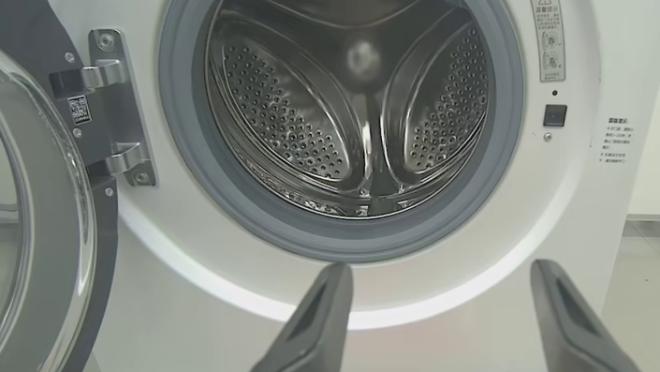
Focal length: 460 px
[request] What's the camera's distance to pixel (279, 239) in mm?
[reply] 507 millimetres
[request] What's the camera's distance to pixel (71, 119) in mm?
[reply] 401 millimetres
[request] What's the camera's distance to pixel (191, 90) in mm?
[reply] 452 millimetres
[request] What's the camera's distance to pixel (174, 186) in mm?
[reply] 492 millimetres
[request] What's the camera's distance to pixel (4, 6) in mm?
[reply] 349 millimetres
